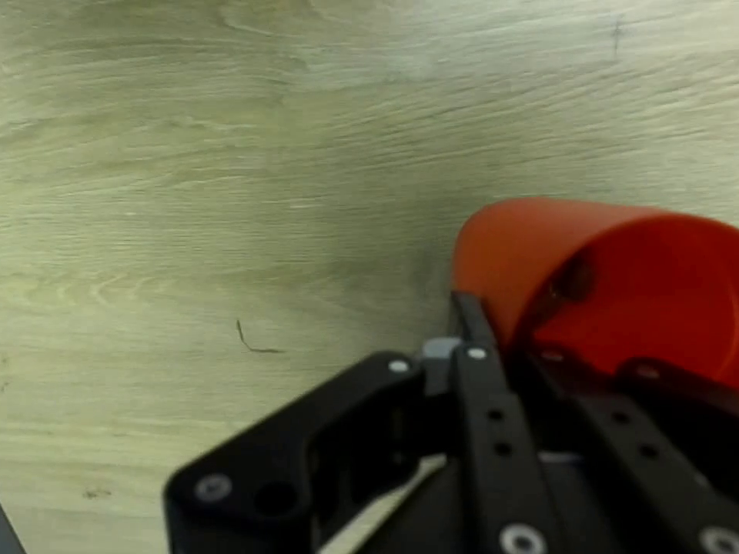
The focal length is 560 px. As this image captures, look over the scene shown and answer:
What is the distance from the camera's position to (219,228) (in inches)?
14.33

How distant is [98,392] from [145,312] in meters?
0.098

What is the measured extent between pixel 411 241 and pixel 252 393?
175 millimetres

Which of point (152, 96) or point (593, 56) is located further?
point (152, 96)

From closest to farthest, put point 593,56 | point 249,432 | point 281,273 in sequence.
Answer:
point 249,432
point 593,56
point 281,273

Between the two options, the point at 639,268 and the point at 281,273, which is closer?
the point at 639,268

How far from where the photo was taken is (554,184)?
0.314 metres

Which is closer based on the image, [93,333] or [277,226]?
[277,226]

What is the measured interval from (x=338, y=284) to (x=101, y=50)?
7.67 inches

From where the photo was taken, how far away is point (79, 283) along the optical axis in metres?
0.404

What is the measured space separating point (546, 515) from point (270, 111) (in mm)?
293

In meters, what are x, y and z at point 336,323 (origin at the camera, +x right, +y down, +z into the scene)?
(-0.022, 0.031, 0.380)

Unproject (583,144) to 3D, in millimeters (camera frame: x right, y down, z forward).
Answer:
(114, -71, 303)

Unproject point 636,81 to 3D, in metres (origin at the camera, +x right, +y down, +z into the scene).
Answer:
(0.134, -0.099, 0.286)

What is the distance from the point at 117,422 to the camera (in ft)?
1.507

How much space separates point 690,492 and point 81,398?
0.472 metres

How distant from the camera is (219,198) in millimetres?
355

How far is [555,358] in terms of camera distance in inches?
5.04

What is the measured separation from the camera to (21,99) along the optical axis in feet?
1.141

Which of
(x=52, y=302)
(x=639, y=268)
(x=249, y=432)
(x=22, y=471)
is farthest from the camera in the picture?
(x=22, y=471)

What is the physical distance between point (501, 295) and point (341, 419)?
0.237 ft

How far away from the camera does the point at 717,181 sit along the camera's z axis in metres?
0.300

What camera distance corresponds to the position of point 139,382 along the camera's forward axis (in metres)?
0.436
